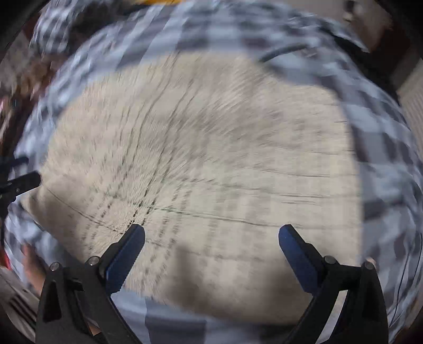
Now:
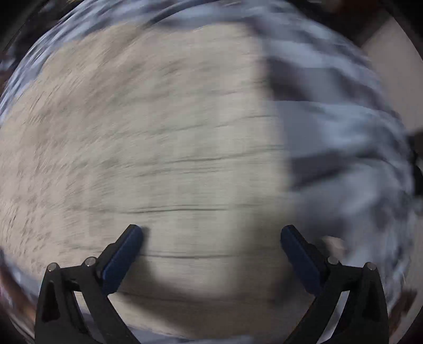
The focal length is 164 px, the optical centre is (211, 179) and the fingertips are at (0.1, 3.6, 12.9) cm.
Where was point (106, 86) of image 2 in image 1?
[254, 123]
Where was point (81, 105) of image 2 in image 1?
[227, 129]
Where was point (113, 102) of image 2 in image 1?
[259, 139]
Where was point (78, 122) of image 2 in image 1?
[223, 145]
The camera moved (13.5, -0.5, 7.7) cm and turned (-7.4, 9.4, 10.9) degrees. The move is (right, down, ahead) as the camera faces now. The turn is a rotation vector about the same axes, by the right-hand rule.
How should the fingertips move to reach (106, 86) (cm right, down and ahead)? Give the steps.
In image 1: (254, 123)
Lens distortion: too large to triangulate
Depth ≈ 17.5 cm
Right of the camera ≈ -15.7 cm
Down from the camera ≈ -13.8 cm
From the fingertips = (right, down, depth) - fingertips = (-15.7, -13.8, 17.5) - (0.1, 3.6, 12.9) = (-15.8, -17.4, 4.6) cm
Would closing now pinch that exact spot? no
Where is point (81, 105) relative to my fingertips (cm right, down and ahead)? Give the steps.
In image 1: (227, 129)
Lens distortion: too large to triangulate
Depth ≈ 16.8 cm
Right of the camera ≈ -19.9 cm
Down from the camera ≈ -11.3 cm
From the fingertips = (right, down, depth) - fingertips = (-19.9, -11.3, 16.8) - (0.1, 3.6, 12.9) = (-20.0, -14.9, 3.9) cm
Would closing now pinch that exact spot? no
